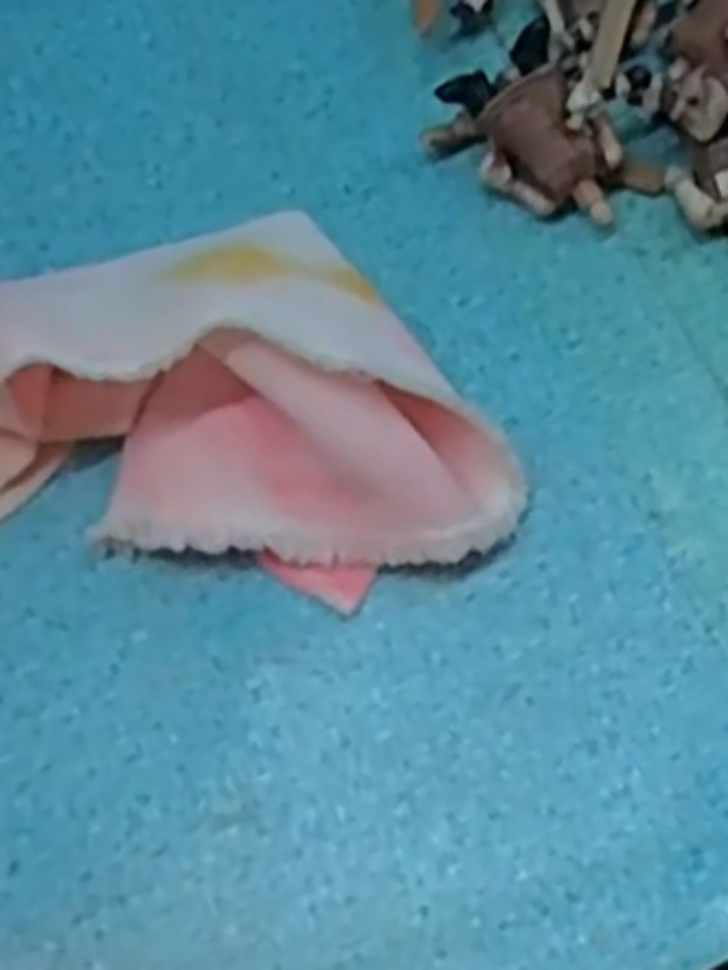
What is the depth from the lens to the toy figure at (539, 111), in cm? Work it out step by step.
Edge pixels: (475, 71), (602, 227)
Physical span across the view ≈ 6.0 cm
Span in the image = sqrt((602 - 475)^2 + (227 - 71)^2) = 201 px
Focal length ≈ 1400 px
Depth = focal length * physical span / span in the image = 1400 * 6.0 / 201 = 41.8 cm
